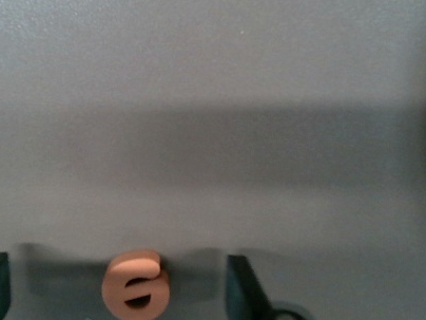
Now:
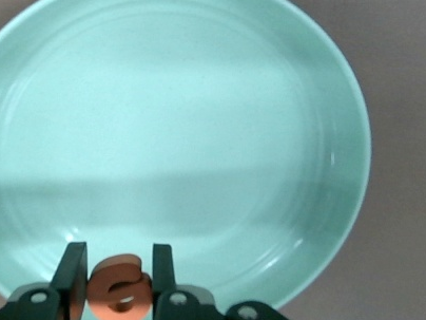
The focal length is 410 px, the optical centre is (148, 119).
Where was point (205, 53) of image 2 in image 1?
out of view
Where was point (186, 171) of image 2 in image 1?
out of view
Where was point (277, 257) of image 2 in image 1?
out of view
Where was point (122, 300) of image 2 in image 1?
moved
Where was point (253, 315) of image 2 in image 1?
on the gripper
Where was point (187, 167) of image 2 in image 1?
out of view
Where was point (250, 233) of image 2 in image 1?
out of view
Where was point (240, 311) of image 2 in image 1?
on the gripper
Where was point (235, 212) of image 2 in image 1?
out of view
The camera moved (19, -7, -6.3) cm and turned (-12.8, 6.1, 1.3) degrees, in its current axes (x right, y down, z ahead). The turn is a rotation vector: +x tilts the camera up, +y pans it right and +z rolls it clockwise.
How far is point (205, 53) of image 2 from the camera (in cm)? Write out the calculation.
Same point in image 1: out of view, so can't triangulate
Estimated depth ≈ 18.9 cm
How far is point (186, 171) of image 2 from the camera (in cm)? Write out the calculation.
Same point in image 1: out of view, so can't triangulate
Estimated depth ≈ 21.2 cm
